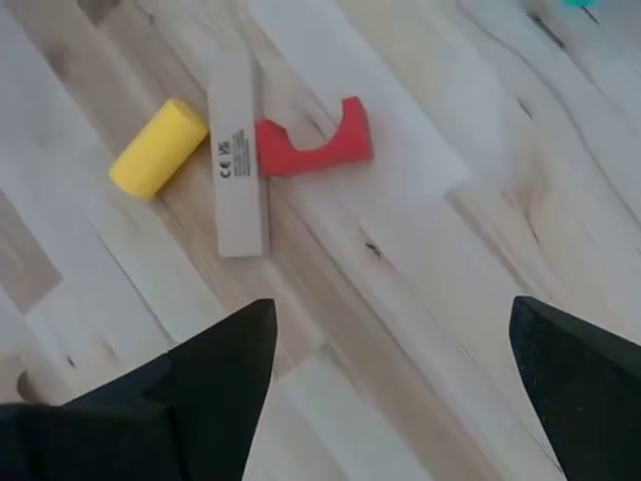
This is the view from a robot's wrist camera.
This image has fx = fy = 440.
- The red arch block at (314, 162) is not as close as the yellow cylinder at (159, 148) to which side edge of the photo, right or left?
[A] right [B] left
- [B]
- Would a hand coming straight in from the left edge of the frame pass the red arch block at (314, 162)'s horizontal position before reaching the yellow cylinder at (159, 148)'s?
[A] no [B] yes
- [A]
